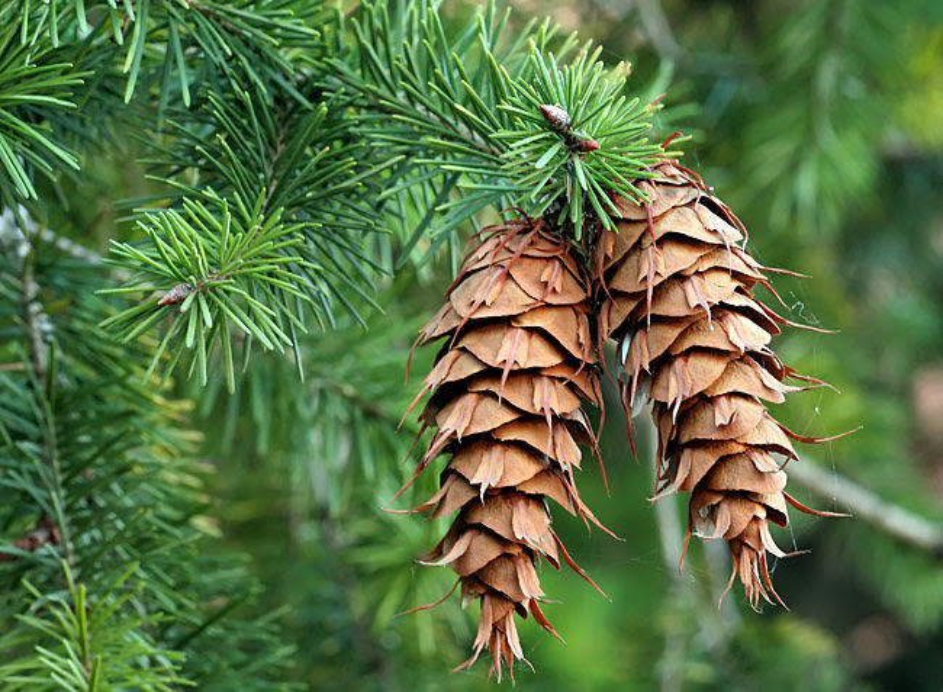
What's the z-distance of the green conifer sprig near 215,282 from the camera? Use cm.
23.5 cm
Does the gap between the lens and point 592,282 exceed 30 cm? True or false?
False
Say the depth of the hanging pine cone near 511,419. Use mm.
238 mm
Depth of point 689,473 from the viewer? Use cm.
23.6 cm
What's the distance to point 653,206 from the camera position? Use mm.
245 mm
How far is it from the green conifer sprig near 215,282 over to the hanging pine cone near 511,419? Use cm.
6.1 cm
